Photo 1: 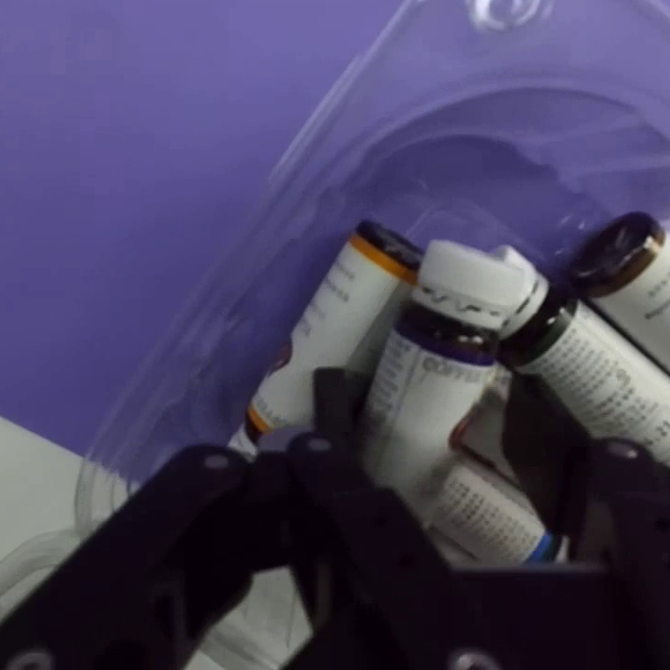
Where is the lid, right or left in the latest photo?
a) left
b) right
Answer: b)
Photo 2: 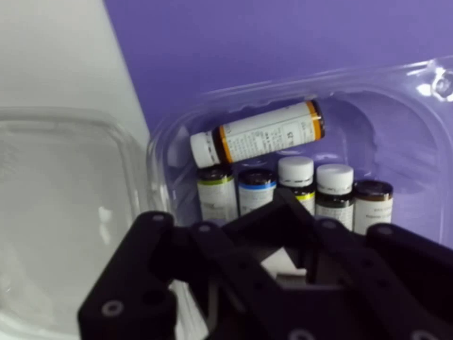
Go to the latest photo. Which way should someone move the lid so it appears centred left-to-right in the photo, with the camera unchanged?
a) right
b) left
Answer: b)
